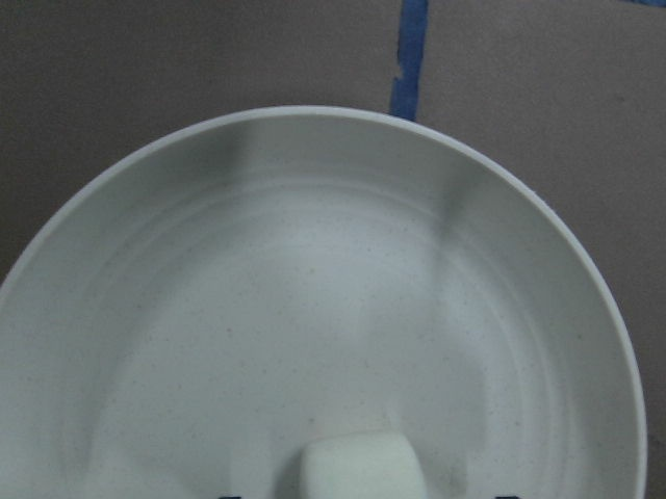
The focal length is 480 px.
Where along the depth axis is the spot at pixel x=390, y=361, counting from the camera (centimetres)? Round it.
About 18 centimetres

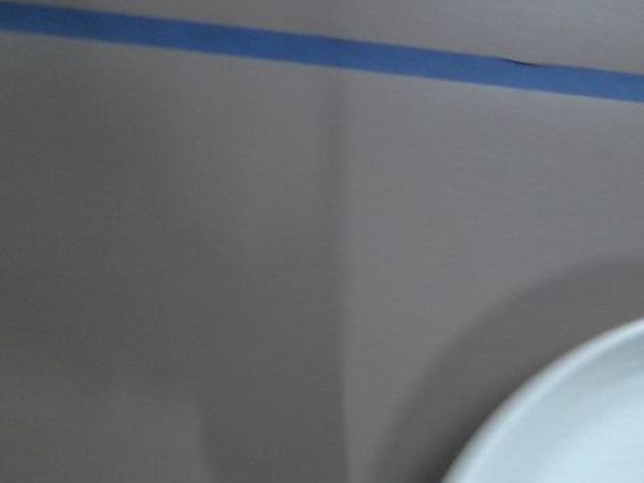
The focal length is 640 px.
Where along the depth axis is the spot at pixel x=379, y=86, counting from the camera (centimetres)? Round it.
About 23 centimetres

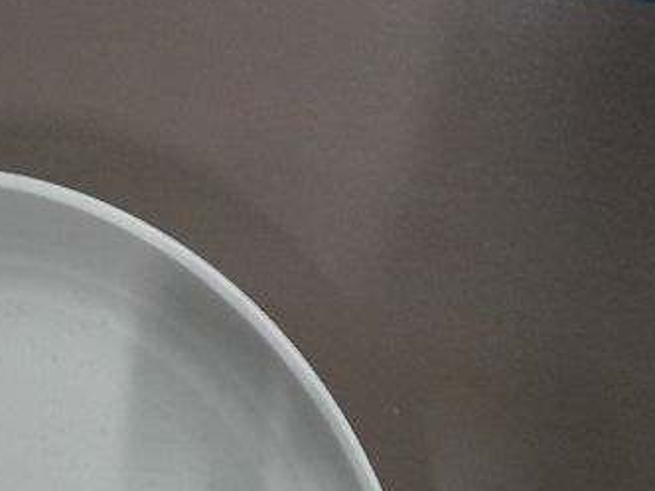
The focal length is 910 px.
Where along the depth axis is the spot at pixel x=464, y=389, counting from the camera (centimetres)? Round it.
About 19 centimetres

